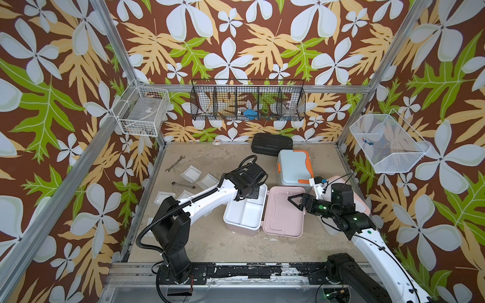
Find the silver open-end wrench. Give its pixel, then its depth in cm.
(181, 157), 115.6 cm
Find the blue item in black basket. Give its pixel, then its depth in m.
(251, 114), 0.964 m
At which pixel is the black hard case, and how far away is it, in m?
(271, 144), 1.121 m
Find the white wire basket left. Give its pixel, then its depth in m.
(141, 113), 0.866 m
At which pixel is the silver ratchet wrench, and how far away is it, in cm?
(174, 183), 103.1 cm
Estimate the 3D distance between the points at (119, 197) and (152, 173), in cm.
31.9
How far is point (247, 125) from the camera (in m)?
1.16
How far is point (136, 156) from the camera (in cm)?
97.9
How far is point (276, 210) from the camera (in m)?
0.81
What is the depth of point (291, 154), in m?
0.97
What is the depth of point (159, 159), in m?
1.20
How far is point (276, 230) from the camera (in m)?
0.74
